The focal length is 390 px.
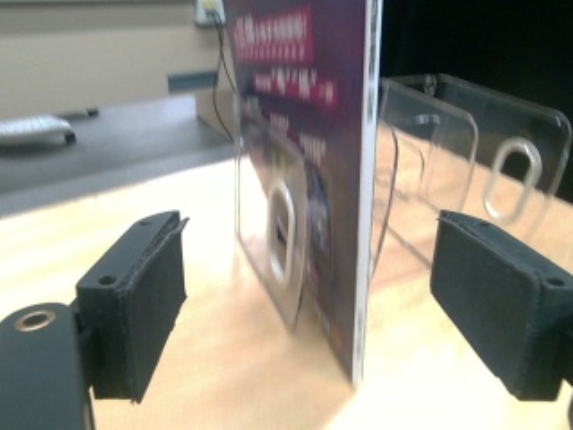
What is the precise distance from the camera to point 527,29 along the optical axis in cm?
109.6

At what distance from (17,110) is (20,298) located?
121.4 cm

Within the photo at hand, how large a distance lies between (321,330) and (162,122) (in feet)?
6.59

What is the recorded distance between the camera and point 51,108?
1.28 m

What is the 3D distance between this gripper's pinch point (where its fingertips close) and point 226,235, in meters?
0.28

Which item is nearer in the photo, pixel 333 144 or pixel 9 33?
pixel 333 144

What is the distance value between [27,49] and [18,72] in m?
0.08

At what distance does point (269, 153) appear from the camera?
272 mm

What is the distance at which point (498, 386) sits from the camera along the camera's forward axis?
0.28 meters

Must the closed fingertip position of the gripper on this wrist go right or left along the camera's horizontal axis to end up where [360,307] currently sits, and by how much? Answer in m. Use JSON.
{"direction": "right", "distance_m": 0.037}

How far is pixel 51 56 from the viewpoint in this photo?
120.4 cm

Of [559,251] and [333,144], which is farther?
[559,251]

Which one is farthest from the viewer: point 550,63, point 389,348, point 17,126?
point 17,126

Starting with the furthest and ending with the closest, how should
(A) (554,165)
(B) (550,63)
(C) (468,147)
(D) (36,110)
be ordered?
1. (D) (36,110)
2. (B) (550,63)
3. (C) (468,147)
4. (A) (554,165)

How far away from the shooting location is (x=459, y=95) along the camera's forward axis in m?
0.40

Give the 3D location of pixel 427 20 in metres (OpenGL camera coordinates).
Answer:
(0.491, 0.682, -1.381)

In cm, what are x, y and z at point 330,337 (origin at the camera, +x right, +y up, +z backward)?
(3.2, -9.0, -28.6)

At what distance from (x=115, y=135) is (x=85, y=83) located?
0.65m

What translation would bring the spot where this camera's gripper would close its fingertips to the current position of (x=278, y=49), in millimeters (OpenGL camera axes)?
(-9, 100, -103)

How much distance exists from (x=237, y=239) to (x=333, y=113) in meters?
0.23

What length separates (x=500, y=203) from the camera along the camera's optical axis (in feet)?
1.55

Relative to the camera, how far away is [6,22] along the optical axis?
3.594 ft

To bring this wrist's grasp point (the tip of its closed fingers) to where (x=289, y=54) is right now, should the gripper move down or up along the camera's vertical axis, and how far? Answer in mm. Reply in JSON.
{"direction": "up", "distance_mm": 92}

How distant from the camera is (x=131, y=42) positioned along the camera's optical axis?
1.32 meters

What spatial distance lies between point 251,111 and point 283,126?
5.8 cm

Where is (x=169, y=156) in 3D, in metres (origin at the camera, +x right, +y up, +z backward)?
(-0.549, 0.272, -1.790)
